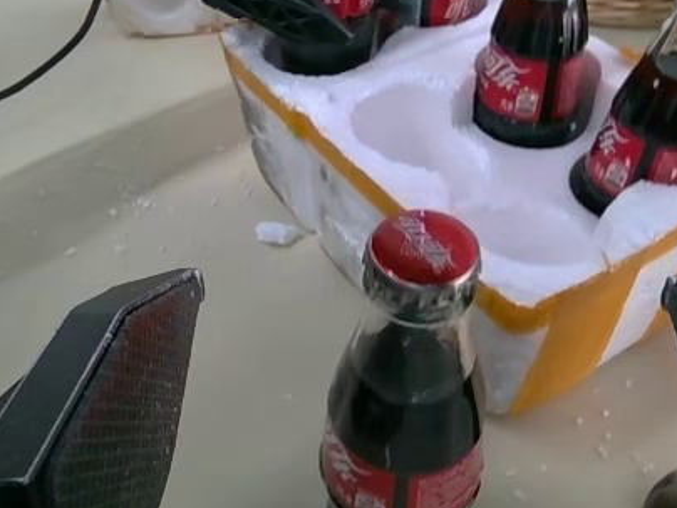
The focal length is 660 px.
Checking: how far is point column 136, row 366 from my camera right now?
Roughly 7.6 cm.
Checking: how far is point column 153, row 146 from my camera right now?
Roughly 46.6 cm.
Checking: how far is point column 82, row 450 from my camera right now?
Roughly 6.3 cm.
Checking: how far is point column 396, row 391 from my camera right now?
Roughly 18.5 cm.
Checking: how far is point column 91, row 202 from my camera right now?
Roughly 42.7 cm.
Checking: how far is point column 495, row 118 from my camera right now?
Roughly 33.0 cm.
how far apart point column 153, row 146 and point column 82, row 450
My estimate is 42.7 cm.
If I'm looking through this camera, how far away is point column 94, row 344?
The depth is 7.1 cm.
